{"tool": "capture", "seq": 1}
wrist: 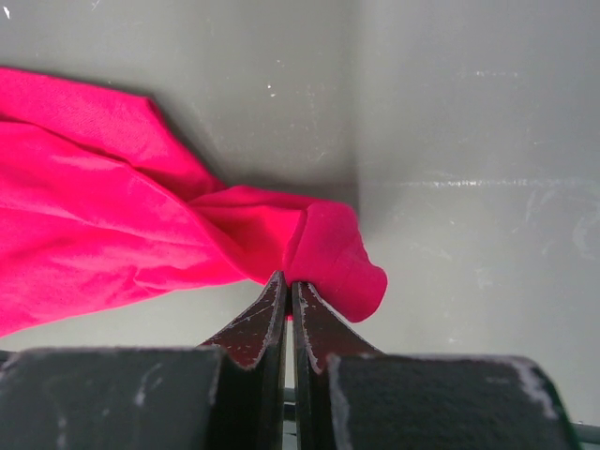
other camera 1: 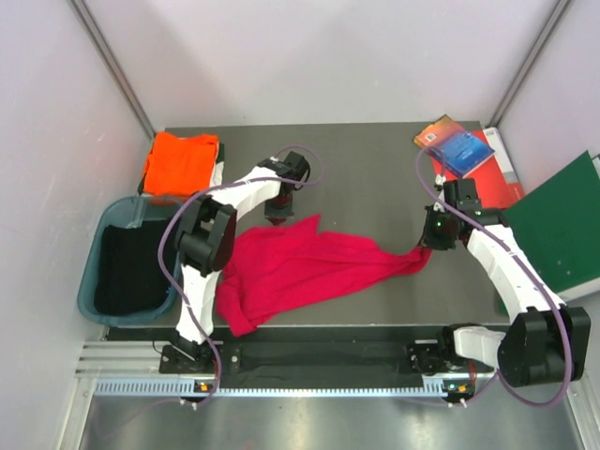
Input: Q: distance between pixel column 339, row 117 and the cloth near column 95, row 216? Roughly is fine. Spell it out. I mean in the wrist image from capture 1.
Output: eighteen centimetres
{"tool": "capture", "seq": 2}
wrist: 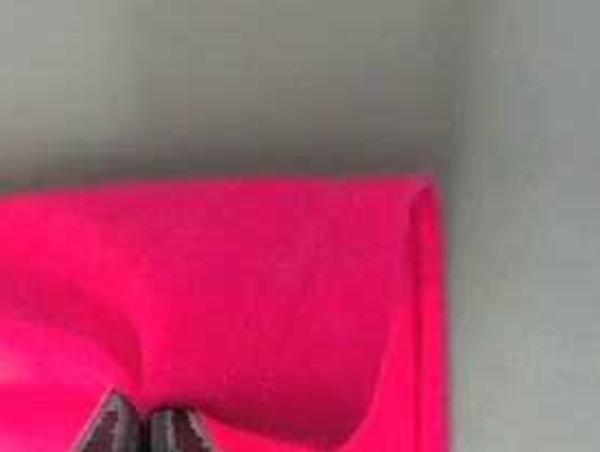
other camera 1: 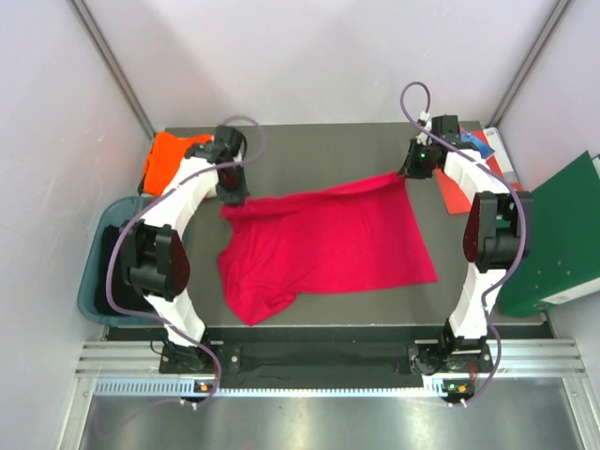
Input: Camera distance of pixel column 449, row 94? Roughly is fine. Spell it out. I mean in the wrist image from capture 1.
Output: twenty centimetres
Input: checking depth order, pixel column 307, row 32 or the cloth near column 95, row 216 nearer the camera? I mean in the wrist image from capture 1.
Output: pixel column 307, row 32
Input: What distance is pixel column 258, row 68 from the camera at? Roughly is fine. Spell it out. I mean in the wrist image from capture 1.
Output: twenty-one centimetres
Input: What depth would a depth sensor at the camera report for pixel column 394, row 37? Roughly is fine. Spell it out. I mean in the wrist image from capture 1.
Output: nineteen centimetres
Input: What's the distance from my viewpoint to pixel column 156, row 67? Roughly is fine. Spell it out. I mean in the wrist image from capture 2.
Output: twenty-two centimetres
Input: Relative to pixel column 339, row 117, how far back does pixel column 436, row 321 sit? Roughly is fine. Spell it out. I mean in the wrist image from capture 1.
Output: four centimetres
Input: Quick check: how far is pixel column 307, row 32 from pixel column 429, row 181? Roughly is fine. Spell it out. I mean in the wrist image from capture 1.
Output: eleven centimetres
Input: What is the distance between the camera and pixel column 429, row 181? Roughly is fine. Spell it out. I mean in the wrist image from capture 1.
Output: twenty-two centimetres
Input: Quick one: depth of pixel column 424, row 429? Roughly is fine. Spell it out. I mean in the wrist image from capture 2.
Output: twenty-two centimetres
